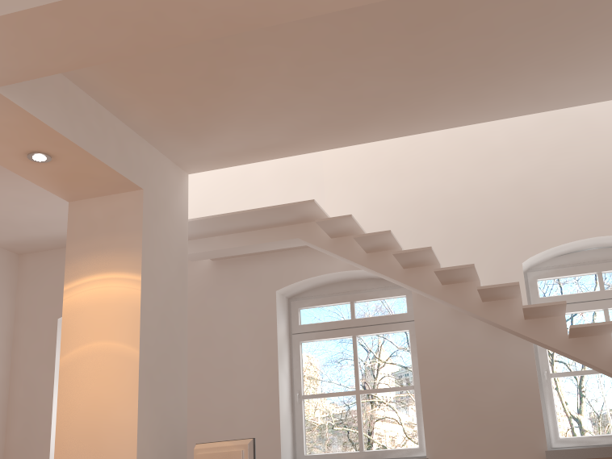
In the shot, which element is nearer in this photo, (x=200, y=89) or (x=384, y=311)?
(x=200, y=89)

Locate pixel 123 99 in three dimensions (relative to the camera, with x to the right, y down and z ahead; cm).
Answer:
(-122, -87, 488)

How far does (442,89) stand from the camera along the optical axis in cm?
490

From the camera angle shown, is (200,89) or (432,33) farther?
(200,89)

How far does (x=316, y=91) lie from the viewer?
486 cm

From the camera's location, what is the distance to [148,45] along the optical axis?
3.61m

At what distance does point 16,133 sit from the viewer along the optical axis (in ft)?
14.5

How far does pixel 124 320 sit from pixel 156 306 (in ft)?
0.90

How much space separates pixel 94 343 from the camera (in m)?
5.05

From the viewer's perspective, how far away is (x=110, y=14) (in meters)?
3.37

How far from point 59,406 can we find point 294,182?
3.15 meters

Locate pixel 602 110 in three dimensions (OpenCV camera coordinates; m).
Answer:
(2.67, -1.07, 6.36)

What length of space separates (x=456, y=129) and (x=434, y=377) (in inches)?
91.9

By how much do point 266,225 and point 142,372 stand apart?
182 centimetres

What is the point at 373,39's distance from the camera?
14.1ft

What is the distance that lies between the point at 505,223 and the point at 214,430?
3.27 metres

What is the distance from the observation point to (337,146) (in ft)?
18.6

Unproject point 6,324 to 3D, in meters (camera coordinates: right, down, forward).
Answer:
(-3.11, 0.99, 7.57)

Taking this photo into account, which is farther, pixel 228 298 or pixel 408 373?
pixel 408 373

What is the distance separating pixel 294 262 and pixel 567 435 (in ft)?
11.7

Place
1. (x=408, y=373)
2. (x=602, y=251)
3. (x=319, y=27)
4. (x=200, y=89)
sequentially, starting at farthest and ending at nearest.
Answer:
1. (x=408, y=373)
2. (x=602, y=251)
3. (x=200, y=89)
4. (x=319, y=27)

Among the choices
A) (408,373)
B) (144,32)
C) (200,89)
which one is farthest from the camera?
(408,373)

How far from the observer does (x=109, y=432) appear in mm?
4809
